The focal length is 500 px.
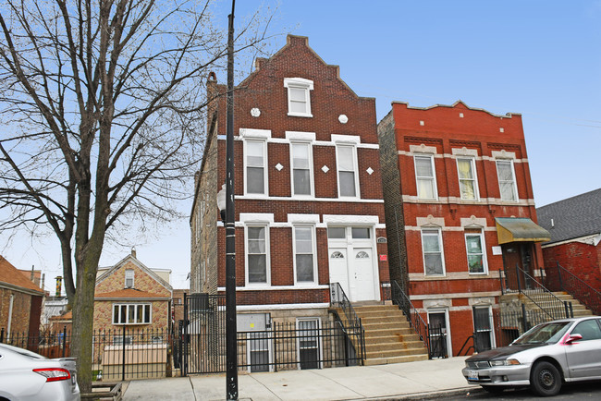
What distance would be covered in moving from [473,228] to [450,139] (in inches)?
155

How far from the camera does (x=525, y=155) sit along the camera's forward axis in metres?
22.5

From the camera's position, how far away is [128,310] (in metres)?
41.0

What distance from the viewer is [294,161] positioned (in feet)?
62.5

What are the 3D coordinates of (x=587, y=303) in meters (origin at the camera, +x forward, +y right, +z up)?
(20.33, 11.75, -4.22)

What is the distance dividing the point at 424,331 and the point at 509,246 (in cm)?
633

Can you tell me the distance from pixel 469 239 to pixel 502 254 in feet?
5.18

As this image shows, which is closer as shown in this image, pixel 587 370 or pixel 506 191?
pixel 587 370

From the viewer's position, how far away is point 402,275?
19828mm

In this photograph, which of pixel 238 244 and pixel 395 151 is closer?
pixel 238 244

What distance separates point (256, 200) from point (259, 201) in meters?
0.12

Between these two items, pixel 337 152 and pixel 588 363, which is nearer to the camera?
pixel 588 363

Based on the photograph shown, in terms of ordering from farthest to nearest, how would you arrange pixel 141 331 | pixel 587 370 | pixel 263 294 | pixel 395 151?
pixel 141 331 > pixel 395 151 > pixel 263 294 > pixel 587 370

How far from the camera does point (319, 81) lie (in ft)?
65.8

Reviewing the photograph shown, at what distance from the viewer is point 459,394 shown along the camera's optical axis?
35.3ft

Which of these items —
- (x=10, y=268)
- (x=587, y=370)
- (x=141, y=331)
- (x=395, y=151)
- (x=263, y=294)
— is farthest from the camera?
(x=141, y=331)

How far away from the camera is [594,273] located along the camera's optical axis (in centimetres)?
2028

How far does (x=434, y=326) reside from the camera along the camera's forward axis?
19375 millimetres

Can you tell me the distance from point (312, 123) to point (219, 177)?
14.8ft

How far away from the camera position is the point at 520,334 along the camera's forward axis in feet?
62.4

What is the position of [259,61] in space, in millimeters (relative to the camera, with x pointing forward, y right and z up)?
(19312, -1600, 5410)

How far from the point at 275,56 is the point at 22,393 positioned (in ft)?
51.0

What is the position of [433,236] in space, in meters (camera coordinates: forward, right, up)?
(20.36, 5.44, -1.50)
